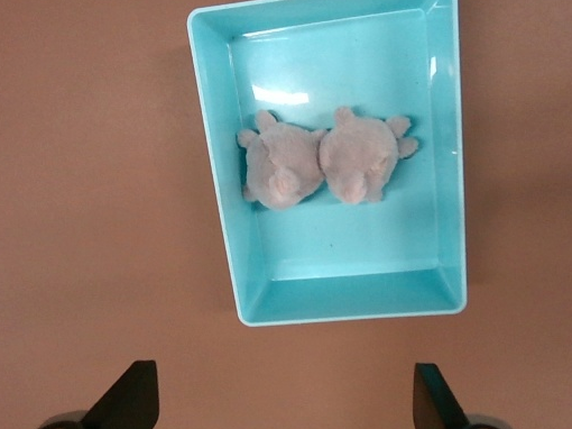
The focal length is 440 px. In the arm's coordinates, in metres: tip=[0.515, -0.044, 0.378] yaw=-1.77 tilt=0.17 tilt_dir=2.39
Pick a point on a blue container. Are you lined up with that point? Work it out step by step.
Blue container: at (372, 47)
Going straight down, the gripper lands at: (332, 202)
Error right in the picture ≈ 0.046 m
Error up in the picture ≈ 0.175 m
Picture right, in the arm's axes = (cos(yaw), sin(yaw)) = (cos(-1.77), sin(-1.77)) = (-0.198, -0.980)
Picture up, in the arm's axes = (-sin(yaw), cos(yaw)) = (0.980, -0.198)
Move = error right * picture right + error up * picture up = 0.046 * (-0.198, -0.980) + 0.175 * (0.980, -0.198) = (0.162, -0.080) m
Goal = tip + move = (0.515, -0.044) + (0.162, -0.080) = (0.677, -0.124) m
Length of the move = sqrt(0.162^2 + (-0.080)^2) = 0.181 m
Lined up (within 0.02 m)? 0.181 >= 0.02, so no
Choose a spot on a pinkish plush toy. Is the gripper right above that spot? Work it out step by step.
Pinkish plush toy: at (360, 151)
Going straight down, the gripper lands at: (332, 202)
Error right in the picture ≈ 0.032 m
Error up in the picture ≈ 0.067 m
Picture right, in the arm's axes = (cos(yaw), sin(yaw)) = (cos(-1.77), sin(-1.77)) = (-0.198, -0.980)
Picture up, in the arm's axes = (-sin(yaw), cos(yaw)) = (0.980, -0.198)
Move = error right * picture right + error up * picture up = 0.032 * (-0.198, -0.980) + 0.067 * (0.980, -0.198) = (0.059, -0.045) m
Goal = tip + move = (0.515, -0.044) + (0.059, -0.045) = (0.574, -0.089) m
Length of the move = sqrt(0.059^2 + (-0.045)^2) = 0.074 m
Lined up (within 0.02 m)? 0.074 >= 0.02, so no
